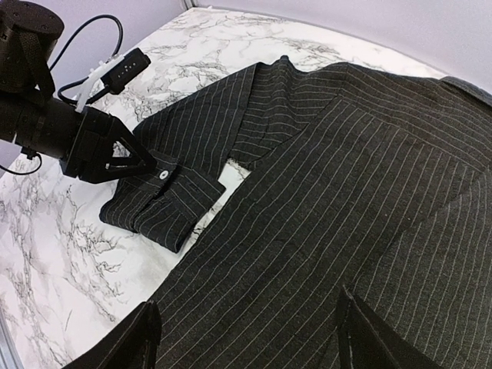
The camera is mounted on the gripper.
<question>Scanning the gripper left-to-right across the camera view, does it line up with the buttoned cuff before or after crossing where it is now?</question>
<answer>Before</answer>
<question>Suppose the buttoned cuff stays put and the gripper edges left from the camera's view. Does the gap between them shrink?</question>
<answer>Yes</answer>
